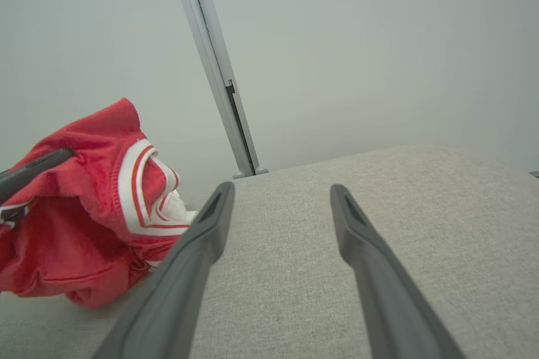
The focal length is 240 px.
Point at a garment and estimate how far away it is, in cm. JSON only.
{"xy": [77, 225], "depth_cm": 19.7}
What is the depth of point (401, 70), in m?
0.592
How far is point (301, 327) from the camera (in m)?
0.184
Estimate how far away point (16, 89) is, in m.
0.600
